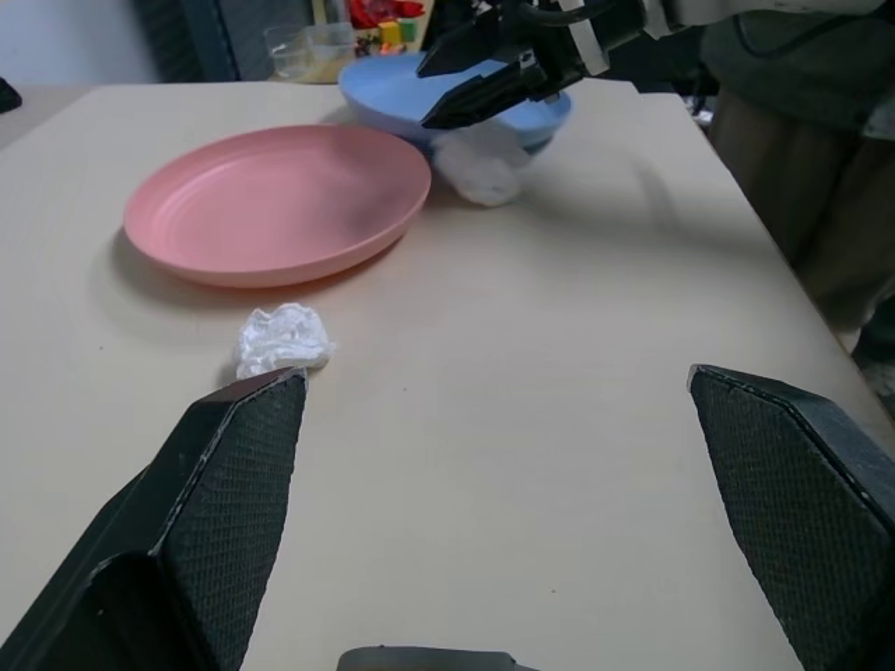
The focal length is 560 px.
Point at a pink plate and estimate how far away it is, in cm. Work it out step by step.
Pixel: (277, 206)
Endpoints: (126, 232), (430, 181)
Size in the image = √((430 - 126)² + (232 - 181)²) = 308 px
True size ≈ 19.0 cm
Distance from the camera = focal length × true size / size in the image = 560 × 19.0 / 308 = 34.5 cm
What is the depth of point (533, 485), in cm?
21.9
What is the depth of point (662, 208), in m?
0.384
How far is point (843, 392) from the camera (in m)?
0.257
